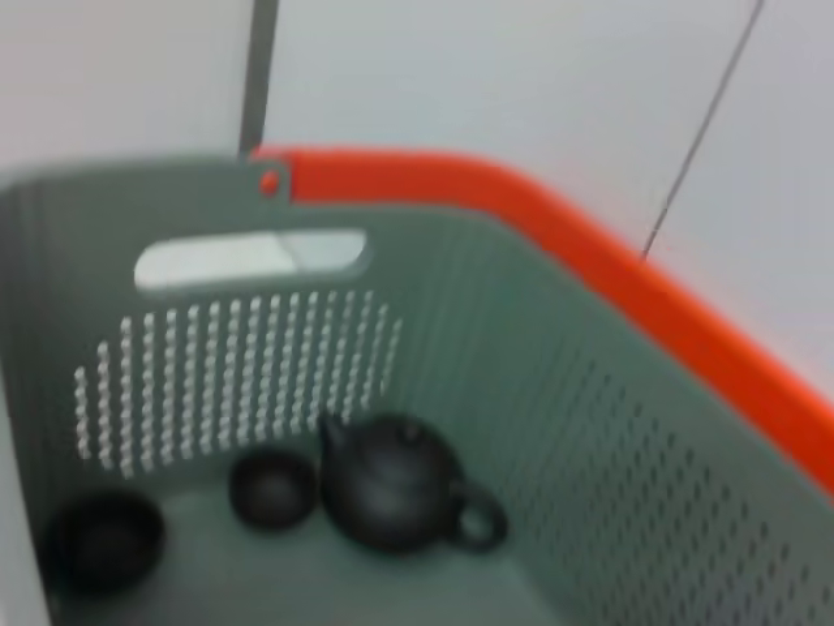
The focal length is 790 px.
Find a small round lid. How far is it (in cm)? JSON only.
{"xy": [273, 488], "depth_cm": 42.7}
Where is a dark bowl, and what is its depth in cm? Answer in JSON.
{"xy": [104, 537], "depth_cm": 38.5}
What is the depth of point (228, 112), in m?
0.633
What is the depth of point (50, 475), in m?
0.368
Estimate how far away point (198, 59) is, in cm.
58.9
